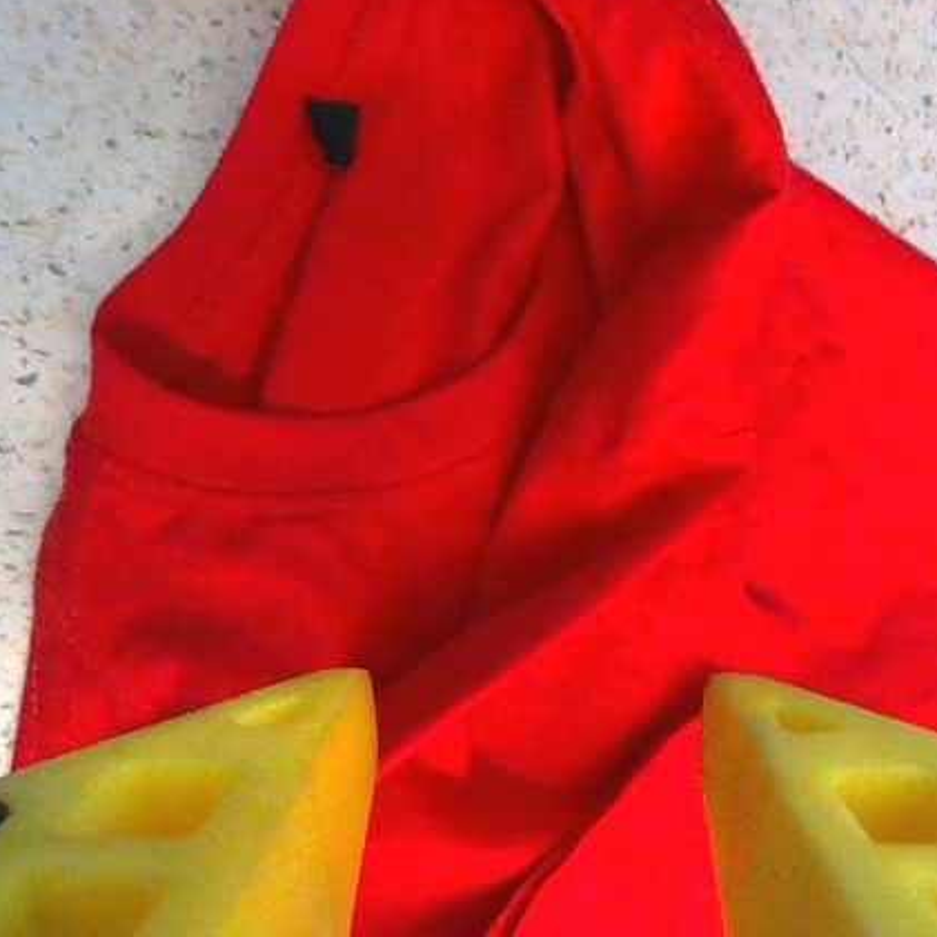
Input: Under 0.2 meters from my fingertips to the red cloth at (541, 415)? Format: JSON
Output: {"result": true}
